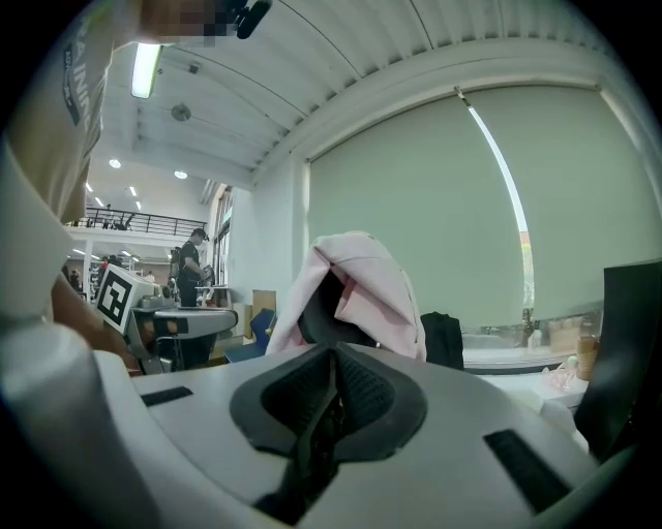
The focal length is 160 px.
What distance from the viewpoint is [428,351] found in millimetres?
764

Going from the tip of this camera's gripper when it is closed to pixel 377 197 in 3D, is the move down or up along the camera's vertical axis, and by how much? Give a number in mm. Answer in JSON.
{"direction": "up", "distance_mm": 615}

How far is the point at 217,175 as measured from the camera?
193.1 centimetres

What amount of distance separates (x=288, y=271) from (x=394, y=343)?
1443 mm

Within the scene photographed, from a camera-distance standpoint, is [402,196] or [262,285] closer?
[402,196]

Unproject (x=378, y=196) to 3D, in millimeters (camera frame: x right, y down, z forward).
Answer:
(372, -569, 1209)

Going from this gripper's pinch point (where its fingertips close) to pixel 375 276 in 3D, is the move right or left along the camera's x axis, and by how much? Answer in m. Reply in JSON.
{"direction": "right", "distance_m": 0.074}

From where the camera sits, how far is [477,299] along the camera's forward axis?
0.755 metres

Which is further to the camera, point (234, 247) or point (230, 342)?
point (234, 247)

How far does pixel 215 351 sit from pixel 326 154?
2932mm

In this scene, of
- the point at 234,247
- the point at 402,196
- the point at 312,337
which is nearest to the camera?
the point at 312,337

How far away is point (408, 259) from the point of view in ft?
3.456

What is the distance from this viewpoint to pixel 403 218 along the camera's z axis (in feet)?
3.536

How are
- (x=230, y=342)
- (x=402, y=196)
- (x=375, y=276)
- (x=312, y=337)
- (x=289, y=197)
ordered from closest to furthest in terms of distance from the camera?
(x=312, y=337) → (x=375, y=276) → (x=402, y=196) → (x=289, y=197) → (x=230, y=342)

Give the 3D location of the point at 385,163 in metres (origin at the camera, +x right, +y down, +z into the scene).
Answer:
(0.447, -0.874, 1.169)

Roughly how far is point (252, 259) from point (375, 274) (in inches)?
90.69

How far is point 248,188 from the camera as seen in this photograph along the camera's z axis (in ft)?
7.783

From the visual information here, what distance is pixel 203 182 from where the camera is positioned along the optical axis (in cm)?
510.0

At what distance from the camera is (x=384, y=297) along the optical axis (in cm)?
23.9

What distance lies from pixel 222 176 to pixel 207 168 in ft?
0.900

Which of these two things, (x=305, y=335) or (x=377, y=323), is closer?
(x=305, y=335)

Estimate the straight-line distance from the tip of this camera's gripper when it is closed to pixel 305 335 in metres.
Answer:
0.125

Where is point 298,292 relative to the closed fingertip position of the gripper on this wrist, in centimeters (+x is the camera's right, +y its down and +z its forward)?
(-4.5, -1.2, 12.1)

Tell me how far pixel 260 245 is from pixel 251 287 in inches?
25.75

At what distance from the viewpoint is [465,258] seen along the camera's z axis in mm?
813

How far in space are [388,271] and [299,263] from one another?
4.557 ft

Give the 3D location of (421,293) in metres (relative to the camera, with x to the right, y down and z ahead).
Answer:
(0.606, 0.198, 0.982)
